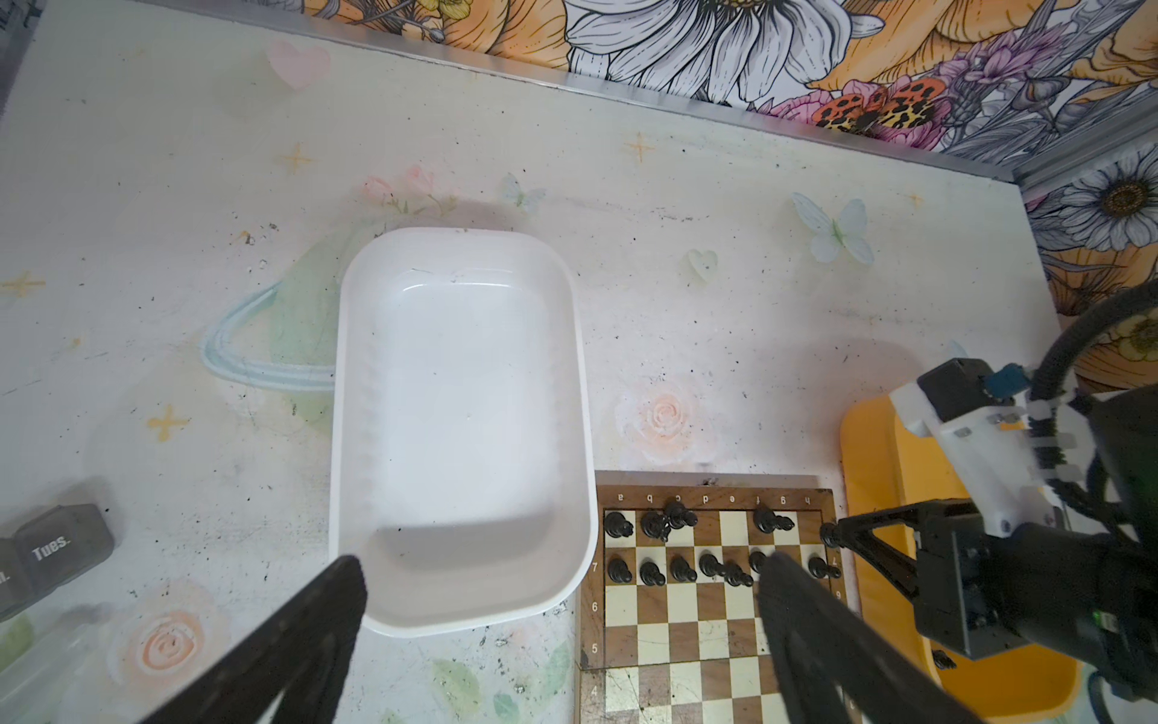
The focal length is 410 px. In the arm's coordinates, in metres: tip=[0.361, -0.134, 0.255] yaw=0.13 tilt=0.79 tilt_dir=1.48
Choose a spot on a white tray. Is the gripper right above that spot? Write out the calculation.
White tray: pixel (464, 402)
Where the gripper would land: (493, 512)
Offset right in the picture: about -0.027 m
Offset up in the picture: about 0.080 m
Picture right, in the arm's axes = (cos(yaw), sin(yaw)) = (cos(0.13), sin(0.13)) = (0.992, 0.130)
Picture up, in the arm's axes = (-sin(yaw), cos(yaw)) = (-0.130, 0.992)
Move = offset right * picture right + offset up * picture up = -0.027 * (0.992, 0.130) + 0.080 * (-0.130, 0.992) = (-0.037, 0.076) m
Goal = tip + move = (0.361, -0.134) + (-0.037, 0.076) = (0.324, -0.058) m
Length of the move = sqrt((-0.037)^2 + 0.076^2) = 0.085 m
Lined up (within 0.02 m)? 0.085 >= 0.02, so no
